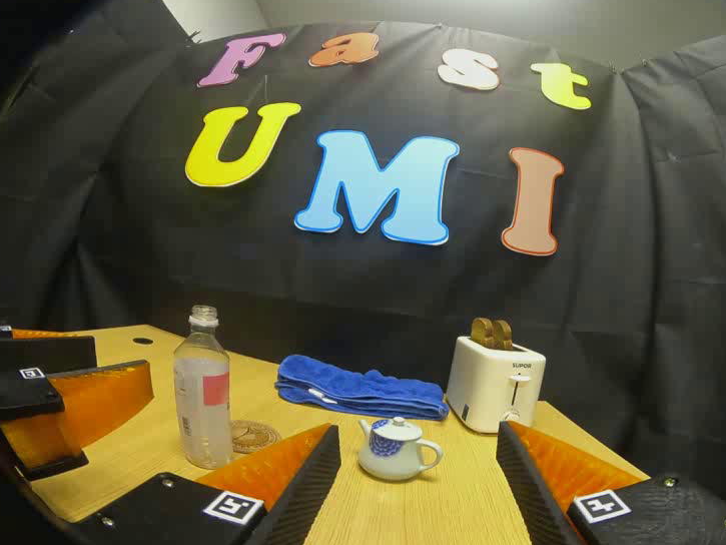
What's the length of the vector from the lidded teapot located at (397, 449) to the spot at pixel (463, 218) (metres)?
It comes to 0.575 metres.
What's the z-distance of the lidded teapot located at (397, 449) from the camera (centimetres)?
That's 30.8 centimetres.
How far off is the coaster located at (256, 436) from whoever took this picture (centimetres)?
36.6 centimetres, roughly.
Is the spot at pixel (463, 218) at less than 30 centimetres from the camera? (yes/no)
No
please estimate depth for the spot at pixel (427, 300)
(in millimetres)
Estimated at 697 millimetres.
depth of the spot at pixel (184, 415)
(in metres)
0.260 metres, roughly.
